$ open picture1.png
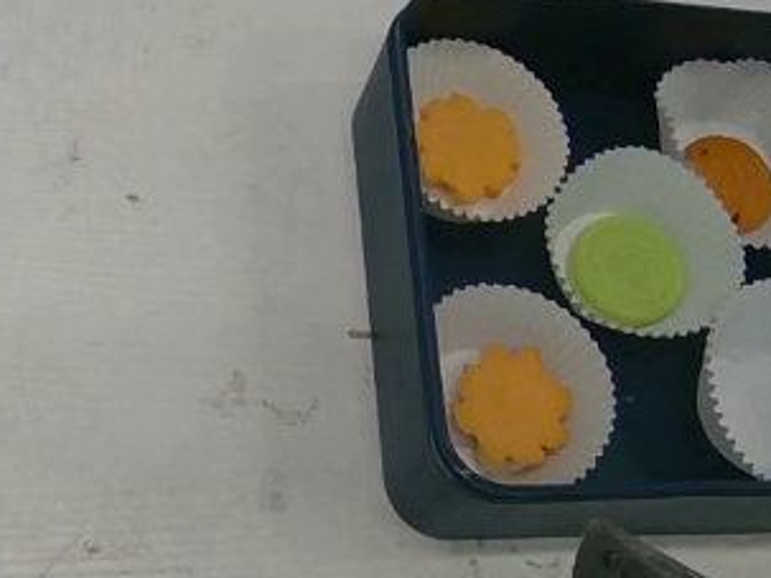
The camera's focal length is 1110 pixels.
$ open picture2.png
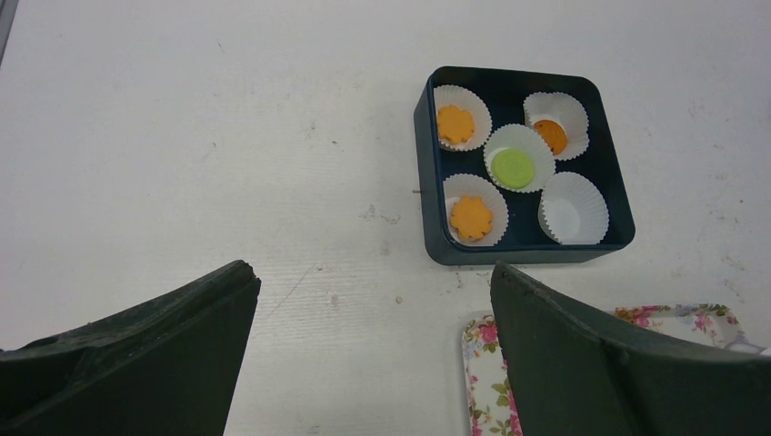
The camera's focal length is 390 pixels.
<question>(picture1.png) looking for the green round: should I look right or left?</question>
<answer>right</answer>
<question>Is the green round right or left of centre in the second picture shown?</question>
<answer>right</answer>
